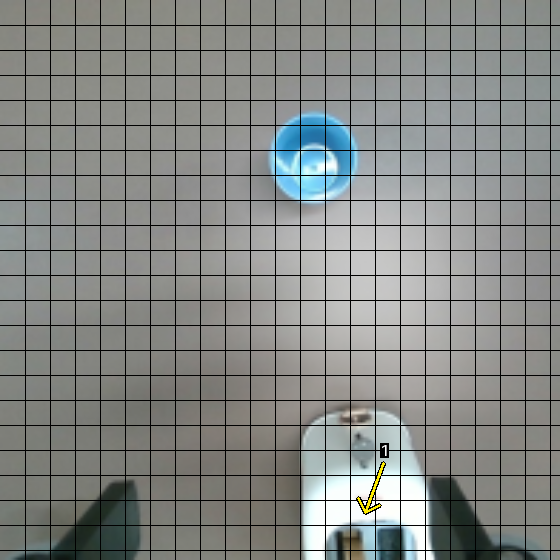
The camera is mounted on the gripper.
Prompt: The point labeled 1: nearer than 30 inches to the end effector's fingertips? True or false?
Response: true

